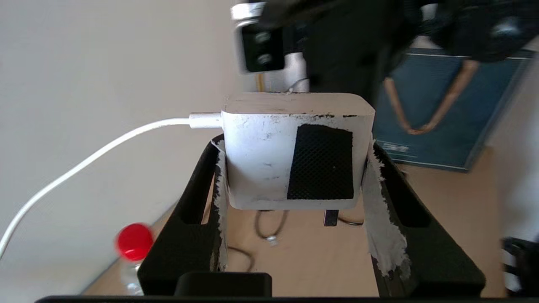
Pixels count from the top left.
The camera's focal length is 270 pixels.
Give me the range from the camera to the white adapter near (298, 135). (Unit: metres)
0.109 metres or so.
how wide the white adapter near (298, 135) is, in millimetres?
58 millimetres or so.
